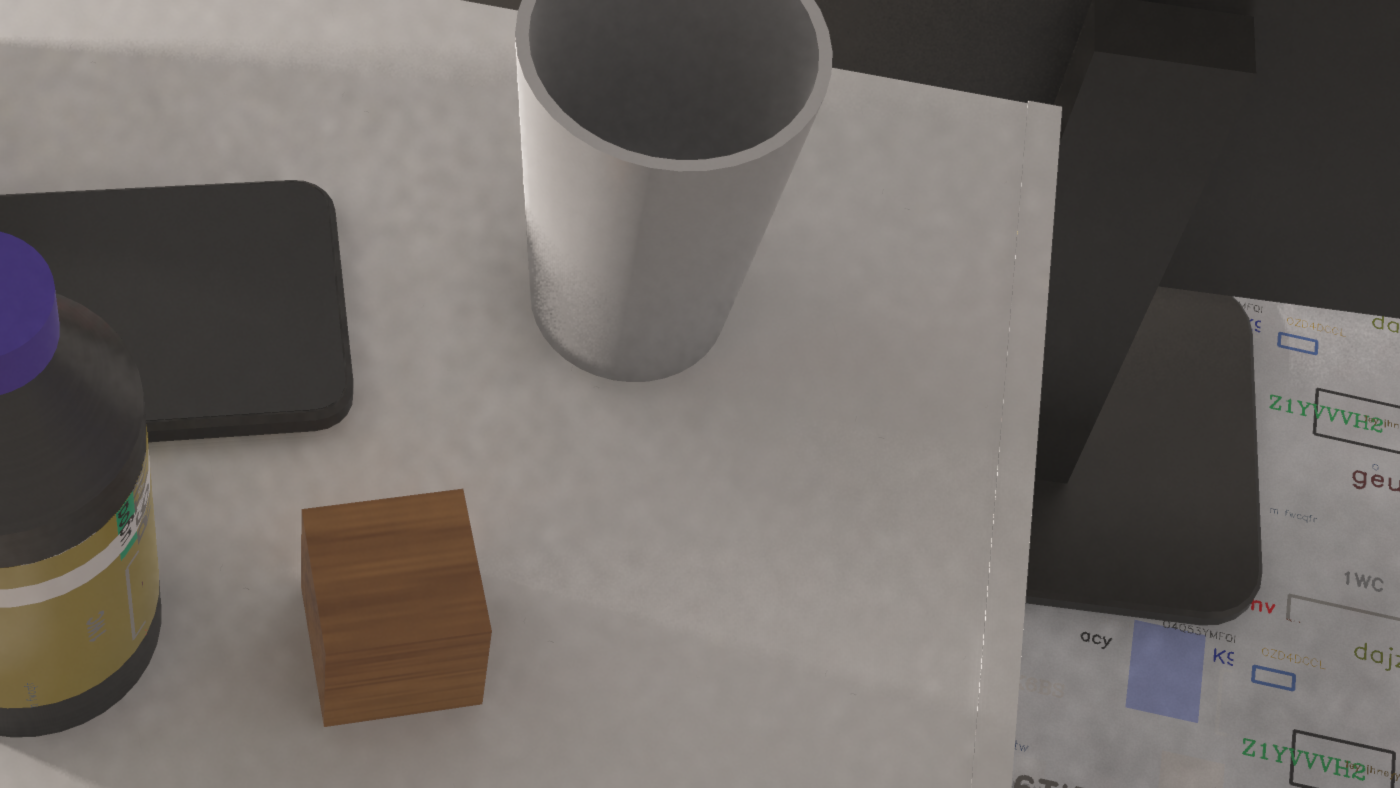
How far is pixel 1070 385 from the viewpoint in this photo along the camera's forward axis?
1.090m

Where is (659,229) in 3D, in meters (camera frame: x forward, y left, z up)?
(0.617, 0.009, 0.037)

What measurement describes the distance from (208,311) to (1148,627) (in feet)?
1.844

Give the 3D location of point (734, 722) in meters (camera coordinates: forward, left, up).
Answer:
(0.638, -0.008, -0.076)

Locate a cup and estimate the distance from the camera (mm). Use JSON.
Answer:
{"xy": [641, 221], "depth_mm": 615}

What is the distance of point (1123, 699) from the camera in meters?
1.112

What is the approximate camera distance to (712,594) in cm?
65.6

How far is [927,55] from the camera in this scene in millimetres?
971

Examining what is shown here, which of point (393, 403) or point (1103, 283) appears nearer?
point (393, 403)

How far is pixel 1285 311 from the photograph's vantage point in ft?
4.022

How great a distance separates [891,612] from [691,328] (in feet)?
0.272

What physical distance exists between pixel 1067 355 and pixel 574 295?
451 mm

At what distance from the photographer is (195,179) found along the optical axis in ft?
2.301

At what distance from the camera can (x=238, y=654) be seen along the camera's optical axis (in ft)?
2.074

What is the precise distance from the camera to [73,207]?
68.2 cm

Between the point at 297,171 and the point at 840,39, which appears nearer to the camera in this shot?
the point at 297,171

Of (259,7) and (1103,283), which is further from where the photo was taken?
(1103,283)

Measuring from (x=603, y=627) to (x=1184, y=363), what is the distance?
1.952 feet
